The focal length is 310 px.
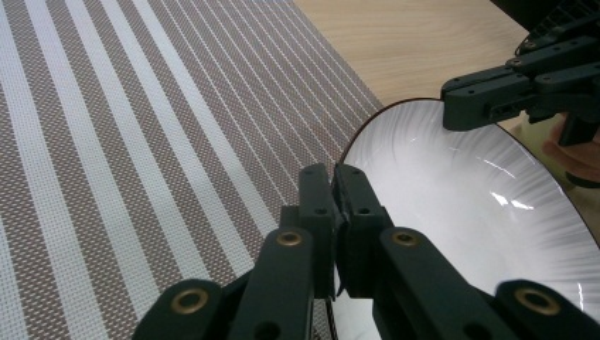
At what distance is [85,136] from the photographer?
16.9cm

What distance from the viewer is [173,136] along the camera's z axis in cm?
18.8

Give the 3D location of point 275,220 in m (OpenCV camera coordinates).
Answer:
(-0.014, 0.030, 0.180)

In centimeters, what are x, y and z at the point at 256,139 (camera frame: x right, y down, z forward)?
(-2.9, -2.0, 20.9)

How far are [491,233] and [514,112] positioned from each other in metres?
0.08

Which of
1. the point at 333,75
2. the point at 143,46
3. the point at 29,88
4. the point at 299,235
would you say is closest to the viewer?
the point at 299,235

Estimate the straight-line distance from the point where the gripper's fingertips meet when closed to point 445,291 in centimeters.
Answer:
6.1

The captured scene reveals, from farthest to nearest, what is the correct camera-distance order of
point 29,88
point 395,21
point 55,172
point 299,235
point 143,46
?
point 395,21 → point 143,46 → point 29,88 → point 55,172 → point 299,235

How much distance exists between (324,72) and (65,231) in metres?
0.22

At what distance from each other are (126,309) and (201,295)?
0.328ft

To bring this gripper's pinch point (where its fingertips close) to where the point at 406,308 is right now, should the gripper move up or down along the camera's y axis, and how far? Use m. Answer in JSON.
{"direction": "down", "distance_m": 0.019}

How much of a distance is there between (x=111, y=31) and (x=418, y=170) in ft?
0.77

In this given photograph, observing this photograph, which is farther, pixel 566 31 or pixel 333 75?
pixel 333 75

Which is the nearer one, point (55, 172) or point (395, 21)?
point (55, 172)

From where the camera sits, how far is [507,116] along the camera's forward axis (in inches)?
6.57

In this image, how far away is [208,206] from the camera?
0.17 m

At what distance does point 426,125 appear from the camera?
0.18m

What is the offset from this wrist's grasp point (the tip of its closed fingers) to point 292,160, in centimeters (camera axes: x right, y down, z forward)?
(-1.5, -1.2, 9.6)

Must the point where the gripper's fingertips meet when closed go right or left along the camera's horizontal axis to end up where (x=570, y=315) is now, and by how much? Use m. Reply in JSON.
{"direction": "right", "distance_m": 0.035}

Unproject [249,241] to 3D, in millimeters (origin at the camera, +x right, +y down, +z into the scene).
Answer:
(-27, 39, 167)

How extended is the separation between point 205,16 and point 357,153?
19.9 centimetres

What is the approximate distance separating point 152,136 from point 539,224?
243 millimetres

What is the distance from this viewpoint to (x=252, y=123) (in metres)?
0.21

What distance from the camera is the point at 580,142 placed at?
0.18 m

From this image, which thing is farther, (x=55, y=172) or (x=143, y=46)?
(x=143, y=46)

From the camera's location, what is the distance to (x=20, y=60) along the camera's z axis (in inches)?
7.18

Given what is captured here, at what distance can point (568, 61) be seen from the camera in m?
0.17
